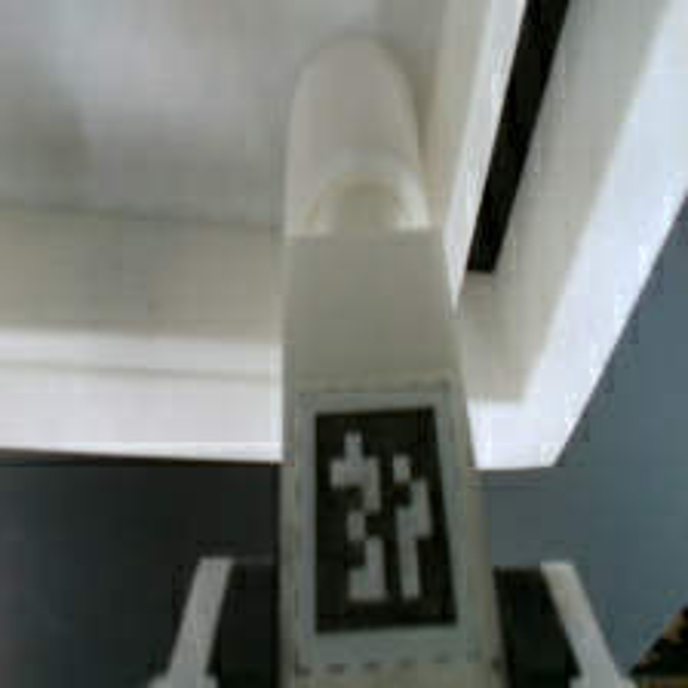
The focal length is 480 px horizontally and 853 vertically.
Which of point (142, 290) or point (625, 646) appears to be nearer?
point (142, 290)

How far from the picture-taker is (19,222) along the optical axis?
0.128 m

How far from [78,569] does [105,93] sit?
0.153 meters

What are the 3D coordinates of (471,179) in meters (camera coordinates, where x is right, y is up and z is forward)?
(0.027, 0.020, 0.109)

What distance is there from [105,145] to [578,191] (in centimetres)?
11.5

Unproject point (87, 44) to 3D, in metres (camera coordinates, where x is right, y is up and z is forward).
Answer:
(-0.061, 0.038, 0.113)

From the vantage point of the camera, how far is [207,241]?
5.25 inches

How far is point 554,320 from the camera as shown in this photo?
0.402 ft

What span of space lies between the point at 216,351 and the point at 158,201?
0.100 ft

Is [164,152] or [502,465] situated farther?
[502,465]

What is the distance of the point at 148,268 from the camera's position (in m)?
0.127

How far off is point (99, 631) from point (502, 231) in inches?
8.95

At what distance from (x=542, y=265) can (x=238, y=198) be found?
0.081 m

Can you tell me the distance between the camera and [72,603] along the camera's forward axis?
0.235 m

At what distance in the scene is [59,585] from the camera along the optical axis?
227 millimetres

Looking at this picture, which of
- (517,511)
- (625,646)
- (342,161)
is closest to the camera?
(342,161)

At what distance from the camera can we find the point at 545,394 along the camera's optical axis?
0.136 m

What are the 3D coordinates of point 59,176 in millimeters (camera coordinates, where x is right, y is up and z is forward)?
(-75, 24, 127)

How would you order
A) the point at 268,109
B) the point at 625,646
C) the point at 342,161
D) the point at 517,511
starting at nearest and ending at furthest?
the point at 342,161 < the point at 268,109 < the point at 517,511 < the point at 625,646

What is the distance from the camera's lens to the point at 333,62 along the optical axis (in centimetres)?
11.3

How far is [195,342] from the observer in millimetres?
121

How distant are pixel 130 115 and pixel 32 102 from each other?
0.023m

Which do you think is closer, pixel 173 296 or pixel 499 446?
pixel 173 296
